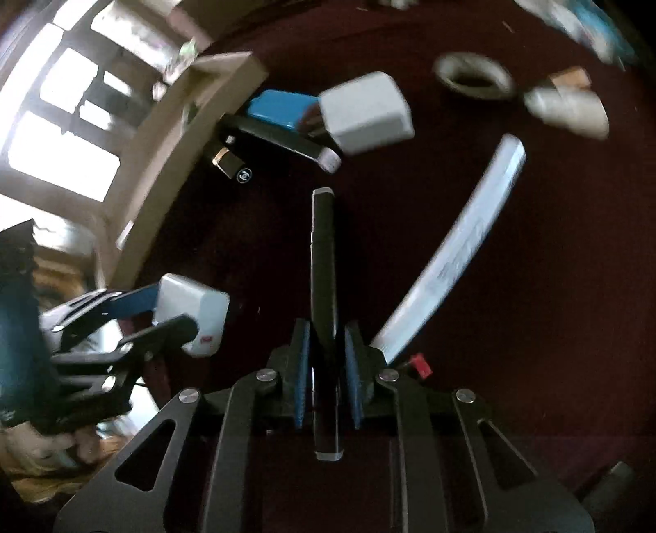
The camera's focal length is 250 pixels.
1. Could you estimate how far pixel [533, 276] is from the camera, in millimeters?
approx. 98mm
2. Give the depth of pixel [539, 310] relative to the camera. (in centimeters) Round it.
approx. 9cm
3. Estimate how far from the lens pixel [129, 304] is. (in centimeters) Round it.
approx. 15cm
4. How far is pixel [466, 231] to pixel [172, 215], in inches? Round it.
approx. 10in
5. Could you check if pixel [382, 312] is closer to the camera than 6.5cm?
no
